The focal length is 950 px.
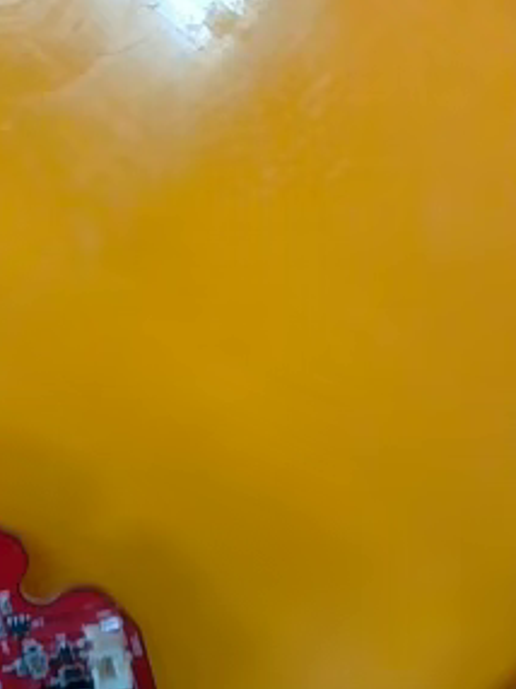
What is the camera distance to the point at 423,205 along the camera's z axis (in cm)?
14.6

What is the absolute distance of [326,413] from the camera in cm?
14.9

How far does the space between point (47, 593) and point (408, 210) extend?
3.19 inches

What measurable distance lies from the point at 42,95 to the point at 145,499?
6.2 centimetres

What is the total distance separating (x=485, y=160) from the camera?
146mm

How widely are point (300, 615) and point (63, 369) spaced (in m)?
0.056

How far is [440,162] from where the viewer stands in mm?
146

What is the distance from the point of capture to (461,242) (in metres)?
0.148

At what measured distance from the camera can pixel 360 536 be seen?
0.153 metres

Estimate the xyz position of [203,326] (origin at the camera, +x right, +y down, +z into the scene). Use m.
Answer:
(-0.008, -0.002, 0.145)

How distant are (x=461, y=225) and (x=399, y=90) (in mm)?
21

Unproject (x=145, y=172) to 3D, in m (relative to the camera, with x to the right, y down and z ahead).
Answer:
(-0.016, -0.024, 0.141)

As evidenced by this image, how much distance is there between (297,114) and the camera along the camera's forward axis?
0.142 meters

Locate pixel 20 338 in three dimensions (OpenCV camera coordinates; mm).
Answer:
(-36, -1, 142)

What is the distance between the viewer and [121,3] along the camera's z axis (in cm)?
13.8

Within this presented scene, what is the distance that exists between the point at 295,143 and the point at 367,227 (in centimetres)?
1.6

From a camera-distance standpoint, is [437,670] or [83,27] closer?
[83,27]

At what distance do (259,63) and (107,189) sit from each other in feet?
0.089

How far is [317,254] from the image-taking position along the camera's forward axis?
145 millimetres
